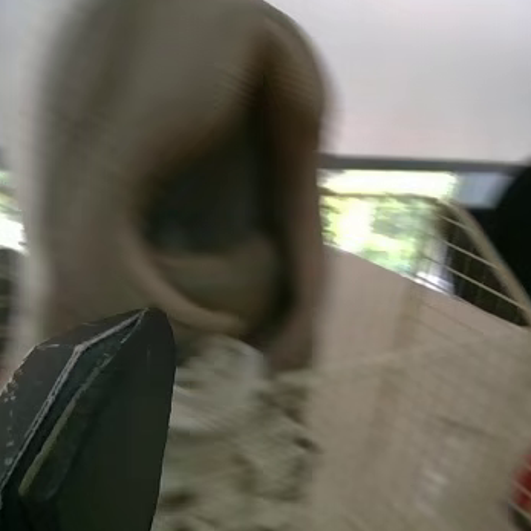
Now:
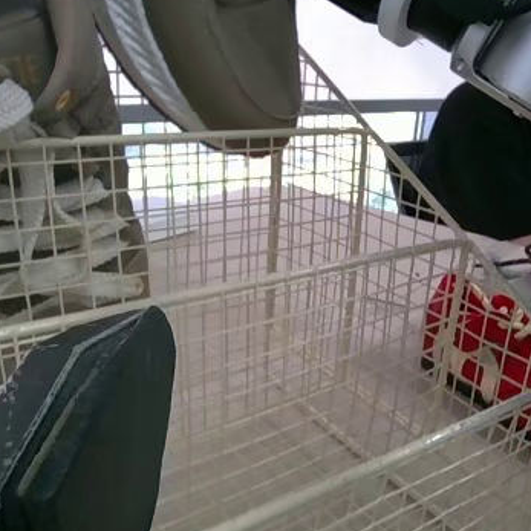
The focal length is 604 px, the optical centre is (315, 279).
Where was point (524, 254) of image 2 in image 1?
out of view
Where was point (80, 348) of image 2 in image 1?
on the gripper
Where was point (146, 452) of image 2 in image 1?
on the gripper
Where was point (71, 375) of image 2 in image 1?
on the gripper
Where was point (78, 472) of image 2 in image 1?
on the gripper
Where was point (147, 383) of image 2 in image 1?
on the gripper
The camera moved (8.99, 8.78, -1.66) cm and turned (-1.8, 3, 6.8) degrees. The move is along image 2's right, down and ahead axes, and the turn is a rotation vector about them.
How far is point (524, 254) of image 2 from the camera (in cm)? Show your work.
Same point in image 1: out of view, so can't triangulate
Estimated depth ≈ 69.3 cm
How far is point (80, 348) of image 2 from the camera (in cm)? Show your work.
Same point in image 1: it moves with the camera, so can't triangulate
Estimated depth ≈ 7.3 cm
